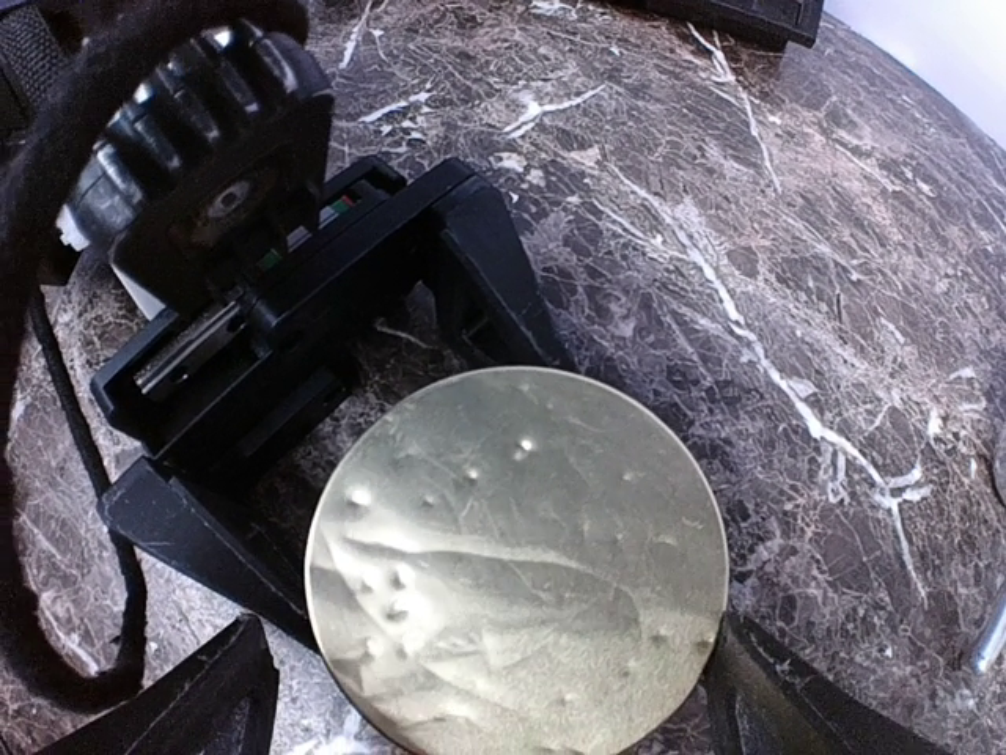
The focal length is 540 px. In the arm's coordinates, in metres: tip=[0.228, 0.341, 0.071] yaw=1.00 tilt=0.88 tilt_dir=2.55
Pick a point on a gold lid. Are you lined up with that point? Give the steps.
Gold lid: pixel (519, 543)
Spot straight below the gripper: (490, 652)
Offset right in the image: about 0.005 m
Offset up in the image: about 0.021 m
Image right, in the arm's axes = (cos(yaw), sin(yaw)) = (cos(1.00), sin(1.00)) = (0.540, 0.841)
Image up, in the arm's axes = (-sin(yaw), cos(yaw)) = (-0.841, 0.540)
Move = offset right * image right + offset up * image up = 0.005 * (0.540, 0.841) + 0.021 * (-0.841, 0.540) = (-0.015, 0.016) m
Goal = tip + move = (0.228, 0.341) + (-0.015, 0.016) = (0.213, 0.357) m
Distance to move = sqrt((-0.015)^2 + 0.016^2) = 0.022 m
Lined up (within 0.02 m)? 0.022 >= 0.02, so no
